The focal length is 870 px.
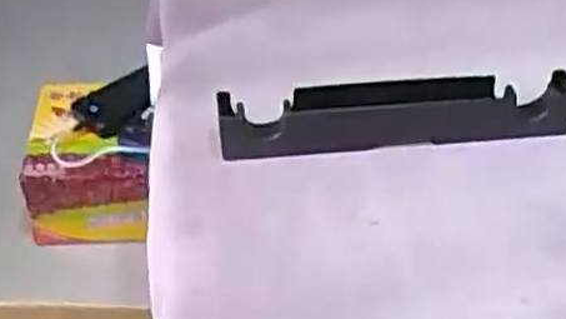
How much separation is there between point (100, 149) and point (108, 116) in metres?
0.109

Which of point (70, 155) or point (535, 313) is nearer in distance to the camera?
point (535, 313)

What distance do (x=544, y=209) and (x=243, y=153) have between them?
164mm

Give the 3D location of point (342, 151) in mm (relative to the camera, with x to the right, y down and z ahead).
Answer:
(34, -4, 485)

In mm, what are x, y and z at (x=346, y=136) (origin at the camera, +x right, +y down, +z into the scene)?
(35, -12, 479)

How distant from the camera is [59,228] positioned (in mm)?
1172

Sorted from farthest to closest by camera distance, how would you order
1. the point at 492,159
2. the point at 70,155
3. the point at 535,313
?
the point at 70,155 → the point at 492,159 → the point at 535,313

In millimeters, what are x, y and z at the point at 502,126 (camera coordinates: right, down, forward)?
(126, -19, 490)

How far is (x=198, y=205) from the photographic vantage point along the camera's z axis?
1.487 ft

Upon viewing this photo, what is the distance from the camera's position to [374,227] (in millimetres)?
433

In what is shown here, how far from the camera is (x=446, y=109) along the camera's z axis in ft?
1.574

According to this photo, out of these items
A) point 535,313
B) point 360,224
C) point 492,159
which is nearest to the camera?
point 535,313

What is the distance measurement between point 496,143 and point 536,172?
0.031m

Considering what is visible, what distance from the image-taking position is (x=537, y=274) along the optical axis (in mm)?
407

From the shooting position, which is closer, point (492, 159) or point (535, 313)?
point (535, 313)

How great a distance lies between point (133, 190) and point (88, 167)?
0.061 metres

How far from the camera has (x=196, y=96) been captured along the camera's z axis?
20.37 inches

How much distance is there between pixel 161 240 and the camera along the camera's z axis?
0.437 m

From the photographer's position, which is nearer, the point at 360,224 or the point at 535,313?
the point at 535,313

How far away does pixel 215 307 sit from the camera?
0.395 metres

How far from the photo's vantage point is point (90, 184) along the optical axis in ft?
3.640

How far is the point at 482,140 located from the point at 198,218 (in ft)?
0.558

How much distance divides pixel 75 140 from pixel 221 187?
73.0 centimetres
